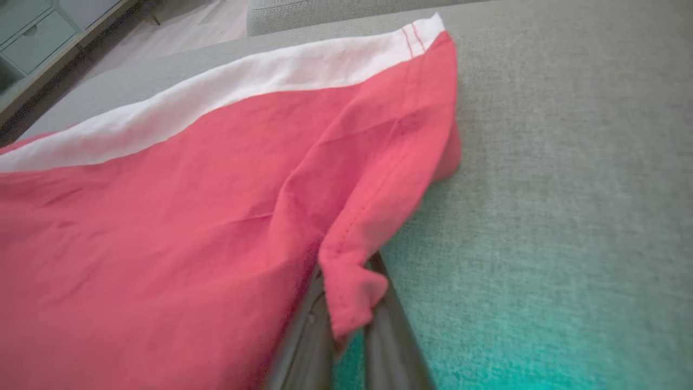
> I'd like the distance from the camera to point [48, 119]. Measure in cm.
31.2 cm
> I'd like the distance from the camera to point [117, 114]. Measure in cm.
14.7 cm
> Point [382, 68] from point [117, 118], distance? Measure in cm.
14.8 cm
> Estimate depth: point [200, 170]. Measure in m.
0.122 m
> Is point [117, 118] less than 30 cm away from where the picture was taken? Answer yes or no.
Yes
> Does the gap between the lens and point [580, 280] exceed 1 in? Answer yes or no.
Yes
